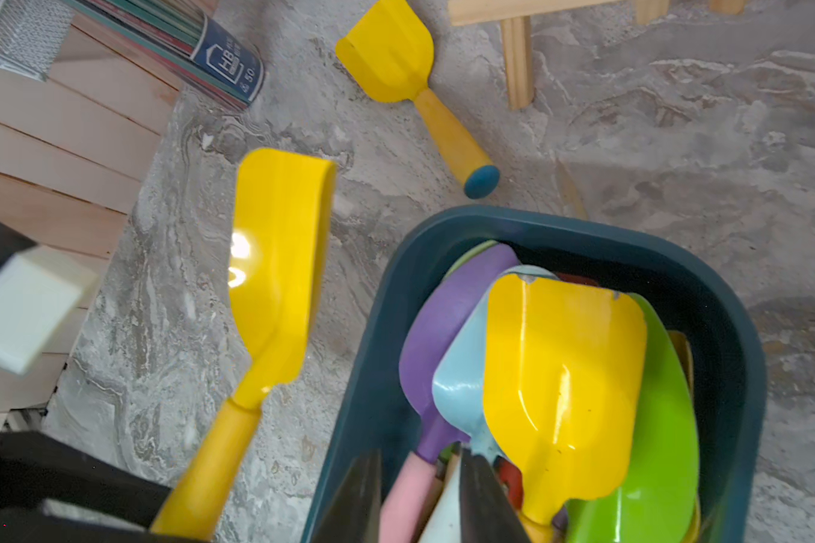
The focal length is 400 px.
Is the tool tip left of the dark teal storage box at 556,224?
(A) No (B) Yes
B
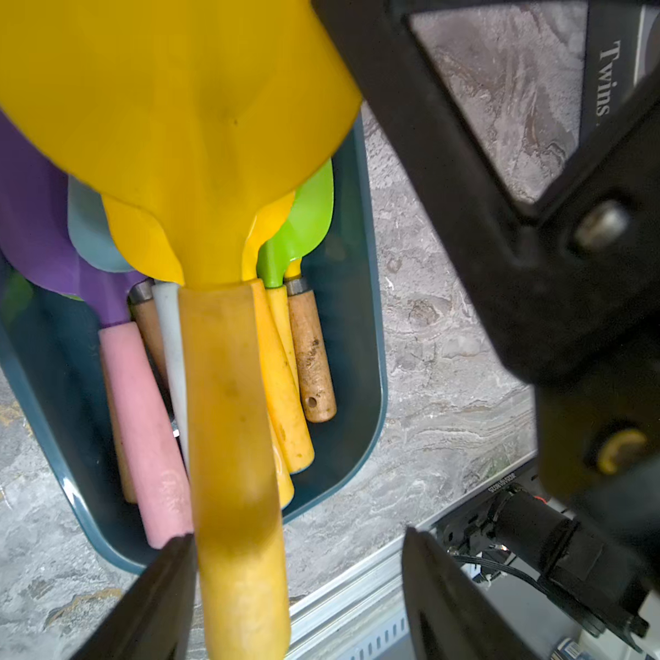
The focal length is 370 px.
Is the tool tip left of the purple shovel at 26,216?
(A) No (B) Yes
A
